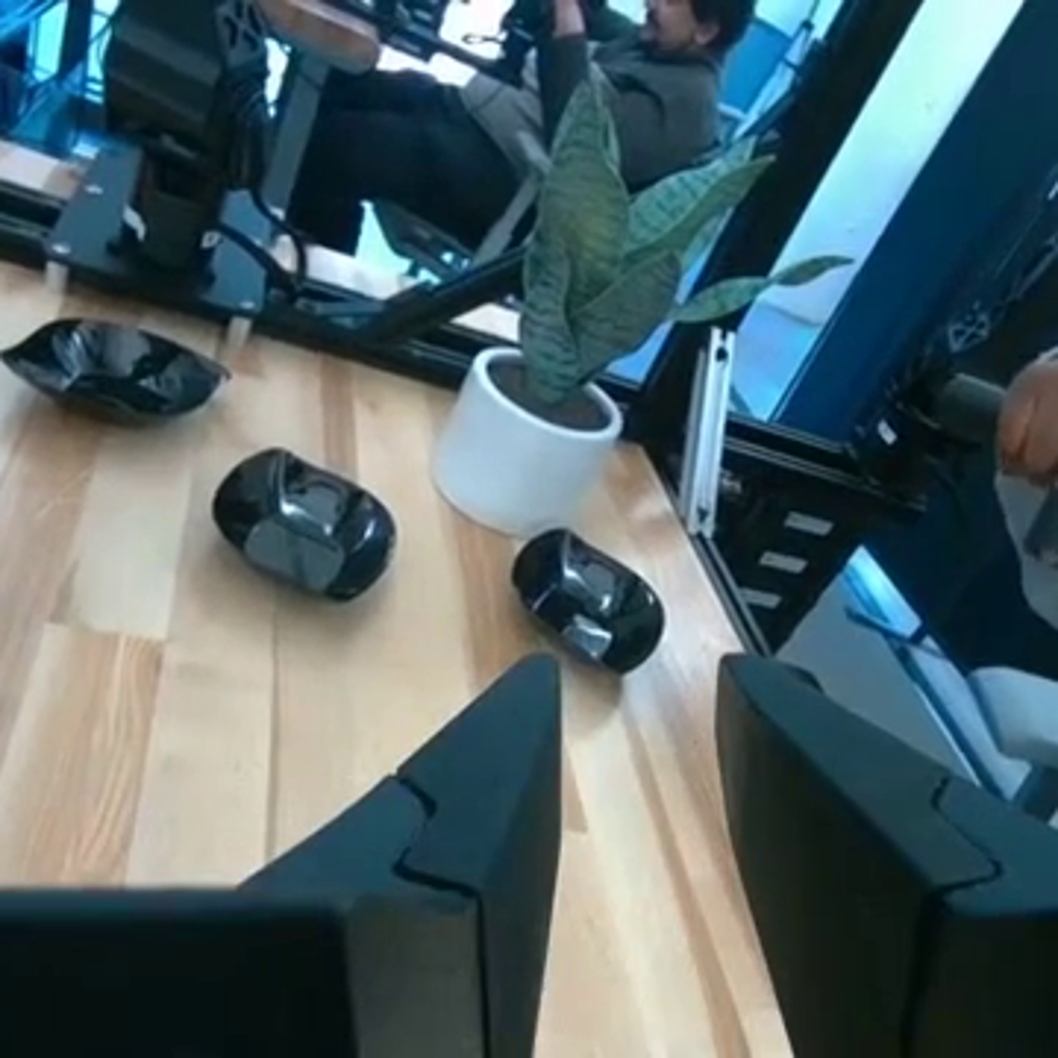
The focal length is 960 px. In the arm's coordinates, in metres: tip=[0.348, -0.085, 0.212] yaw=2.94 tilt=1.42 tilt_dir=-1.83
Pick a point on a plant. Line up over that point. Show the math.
Plant: pixel (615, 245)
Spot straight below the gripper: below the picture
Gap right in the picture ~ 0.028 m
Gap up in the picture ~ 0.408 m
Picture right, in the arm's axes = (cos(yaw), sin(yaw)) = (cos(2.94), sin(2.94)) = (-0.980, 0.200)
Picture up, in the arm's axes = (-sin(yaw), cos(yaw)) = (-0.200, -0.980)
Move = gap right * picture right + gap up * picture up = 0.028 * (-0.980, 0.200) + 0.408 * (-0.200, -0.980) = (-0.109, -0.394) m
New position = tip + move = (0.348, -0.085) + (-0.109, -0.394) = (0.239, -0.479) m
Length of the move = sqrt((-0.109)**2 + (-0.394)**2) = 0.409 m
Lined up before moving (within 0.02 m)? 0.409 >= 0.02, so no
